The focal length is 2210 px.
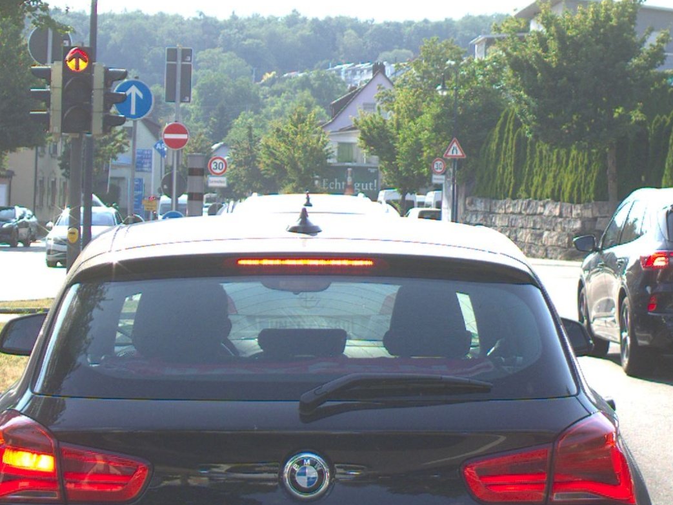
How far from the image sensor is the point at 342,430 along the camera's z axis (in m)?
4.95

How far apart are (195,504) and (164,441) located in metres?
0.16

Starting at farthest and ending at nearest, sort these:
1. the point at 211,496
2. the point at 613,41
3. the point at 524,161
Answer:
the point at 524,161
the point at 613,41
the point at 211,496

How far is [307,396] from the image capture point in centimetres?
522

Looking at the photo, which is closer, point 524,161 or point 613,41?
point 613,41

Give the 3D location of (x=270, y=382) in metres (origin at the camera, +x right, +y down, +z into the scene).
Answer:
(-0.16, 0.30, 5.21)

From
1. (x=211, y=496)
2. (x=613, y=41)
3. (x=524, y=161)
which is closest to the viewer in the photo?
(x=211, y=496)

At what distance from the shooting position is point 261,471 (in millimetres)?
4894

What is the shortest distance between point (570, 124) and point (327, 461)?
57463 millimetres

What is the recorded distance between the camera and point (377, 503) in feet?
16.0

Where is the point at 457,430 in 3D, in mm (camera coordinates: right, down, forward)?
(270, 393, 4934)

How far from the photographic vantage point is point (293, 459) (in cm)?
485

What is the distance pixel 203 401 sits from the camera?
5.06 metres

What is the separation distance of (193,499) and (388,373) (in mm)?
579

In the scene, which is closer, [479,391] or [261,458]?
[261,458]

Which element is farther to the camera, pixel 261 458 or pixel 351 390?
pixel 351 390

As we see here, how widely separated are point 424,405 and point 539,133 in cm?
7166

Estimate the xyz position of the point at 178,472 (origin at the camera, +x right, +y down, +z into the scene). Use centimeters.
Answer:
(-35, 49, 493)

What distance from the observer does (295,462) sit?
15.9 feet

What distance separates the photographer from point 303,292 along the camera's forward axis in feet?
17.0

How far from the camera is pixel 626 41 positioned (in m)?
62.2

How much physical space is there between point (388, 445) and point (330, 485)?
1.14 feet

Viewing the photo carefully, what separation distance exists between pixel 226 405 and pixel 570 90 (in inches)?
2250
